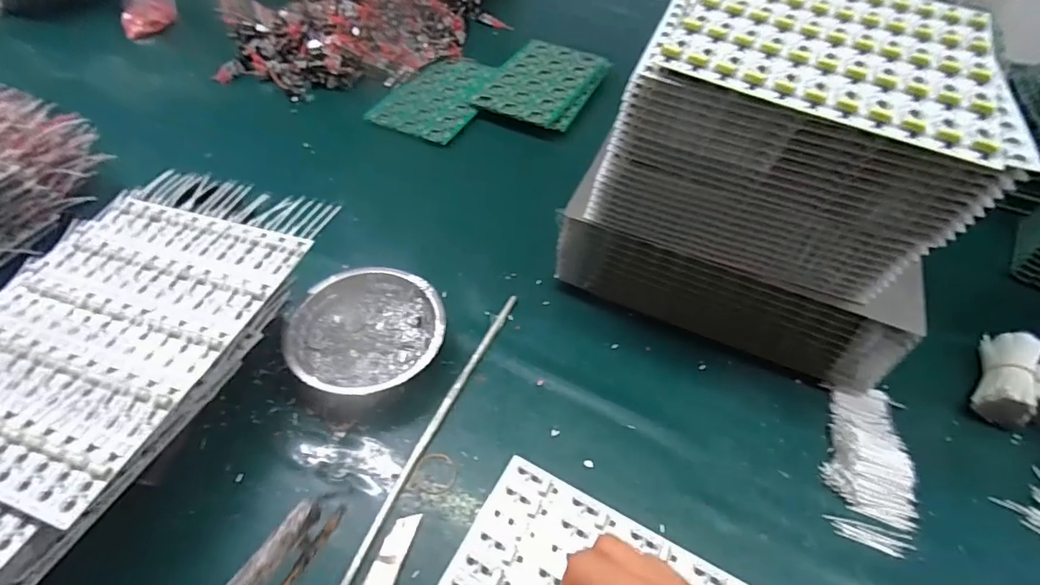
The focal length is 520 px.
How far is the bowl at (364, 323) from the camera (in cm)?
44.8
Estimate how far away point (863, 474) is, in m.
0.407
